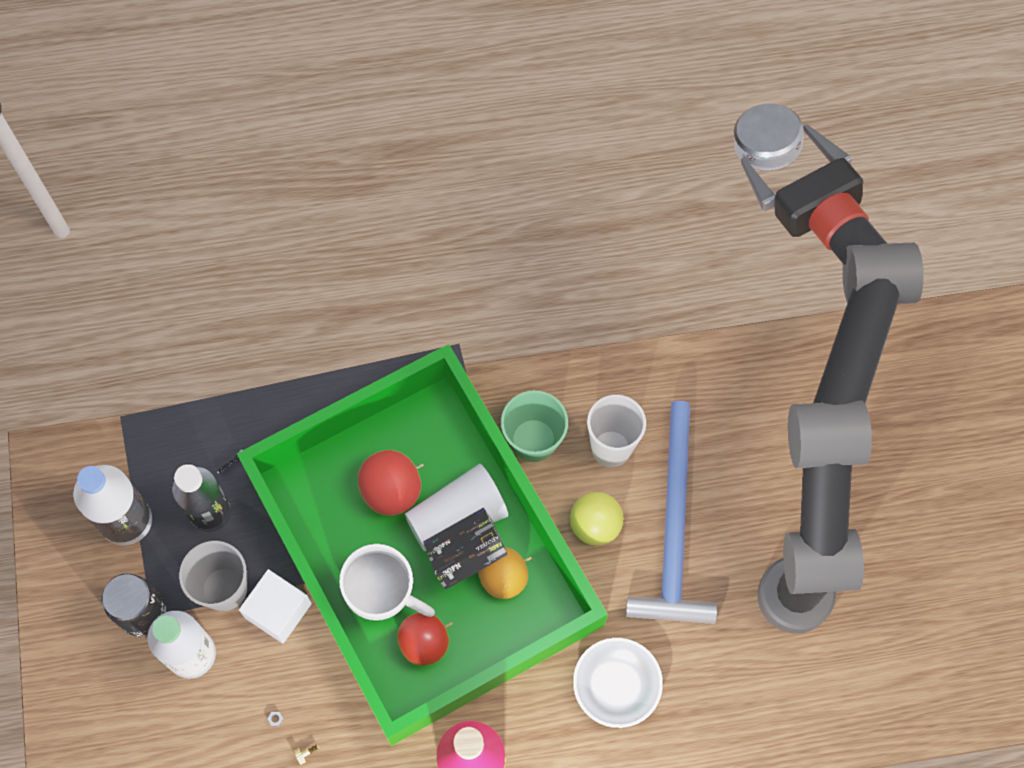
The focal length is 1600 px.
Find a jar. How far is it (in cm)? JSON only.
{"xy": [132, 603], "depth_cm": 190.4}
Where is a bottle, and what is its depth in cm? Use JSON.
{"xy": [201, 498], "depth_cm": 192.1}
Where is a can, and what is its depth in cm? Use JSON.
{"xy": [768, 136], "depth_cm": 196.7}
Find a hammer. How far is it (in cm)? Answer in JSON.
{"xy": [674, 537], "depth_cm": 200.6}
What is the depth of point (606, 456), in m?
2.00
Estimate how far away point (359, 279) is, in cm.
291.6
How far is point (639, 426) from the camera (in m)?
2.00
